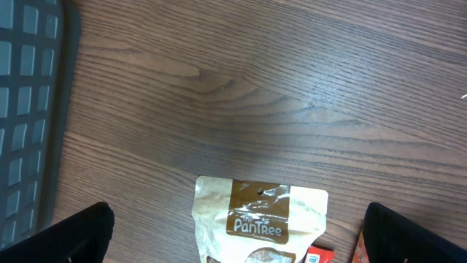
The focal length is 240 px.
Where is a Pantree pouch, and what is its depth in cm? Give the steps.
Location: (260, 219)
Edges: (194, 218), (323, 231)
Apparent size = √((323 − 194)² + (231 − 218)²) = 130 px
Actual size ≈ 15.3 cm
Depth = focal length × actual size ÷ apparent size = 240 × 15.3 ÷ 130 = 28.2 cm
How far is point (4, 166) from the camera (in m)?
0.214
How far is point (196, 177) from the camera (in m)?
0.292
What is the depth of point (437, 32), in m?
0.238
